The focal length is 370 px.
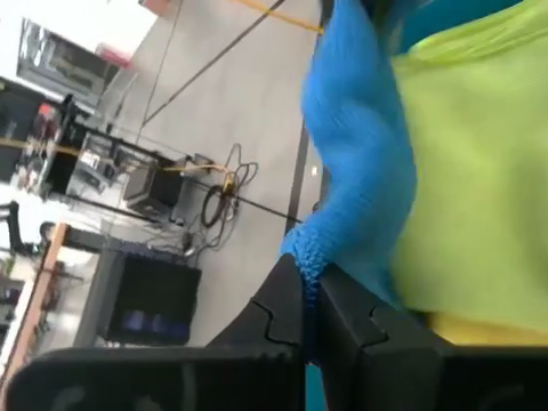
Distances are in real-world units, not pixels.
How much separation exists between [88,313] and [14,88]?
1667 millimetres

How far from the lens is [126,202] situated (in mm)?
3254

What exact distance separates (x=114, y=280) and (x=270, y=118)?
1.363m

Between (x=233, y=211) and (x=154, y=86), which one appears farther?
(x=154, y=86)

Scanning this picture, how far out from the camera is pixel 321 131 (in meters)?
0.120

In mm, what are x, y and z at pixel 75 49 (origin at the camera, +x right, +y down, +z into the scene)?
(-2435, -1917, 4502)

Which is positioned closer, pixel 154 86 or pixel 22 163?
pixel 22 163

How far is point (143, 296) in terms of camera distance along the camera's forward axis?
7.317 feet

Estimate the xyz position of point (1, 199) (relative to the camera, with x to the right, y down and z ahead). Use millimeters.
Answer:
(-2173, -51, 2904)

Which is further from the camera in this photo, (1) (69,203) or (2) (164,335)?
(1) (69,203)

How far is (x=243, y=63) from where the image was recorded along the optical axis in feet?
9.683

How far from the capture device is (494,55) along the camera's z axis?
0.181 meters

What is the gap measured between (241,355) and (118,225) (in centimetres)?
346.4

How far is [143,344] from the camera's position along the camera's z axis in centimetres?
219.3

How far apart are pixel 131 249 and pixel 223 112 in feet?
4.240

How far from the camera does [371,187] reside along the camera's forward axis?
4.26 inches

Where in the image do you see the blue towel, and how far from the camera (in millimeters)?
(305, 262), 95 millimeters

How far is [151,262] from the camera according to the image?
90.05 inches
